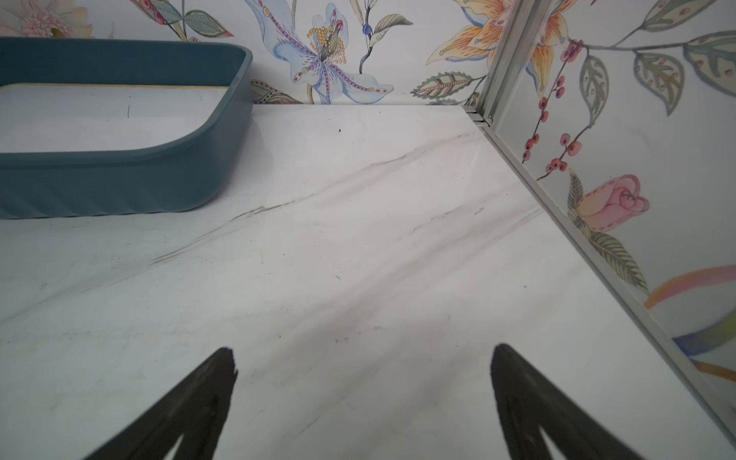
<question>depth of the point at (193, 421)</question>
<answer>The point at (193, 421) sits about 7.6 centimeters away.</answer>
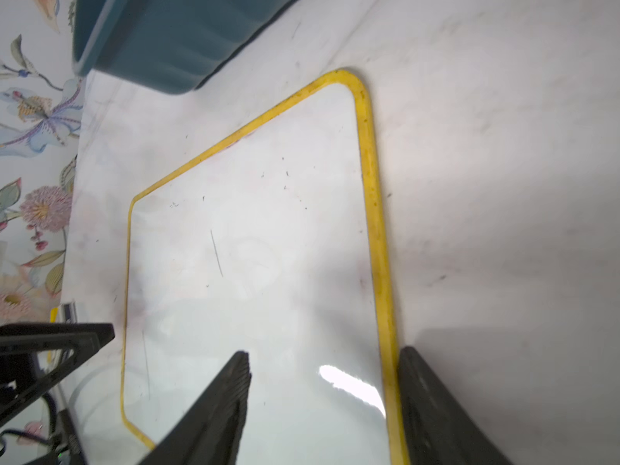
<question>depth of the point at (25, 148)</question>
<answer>The point at (25, 148) sits about 55.2 centimeters away.</answer>
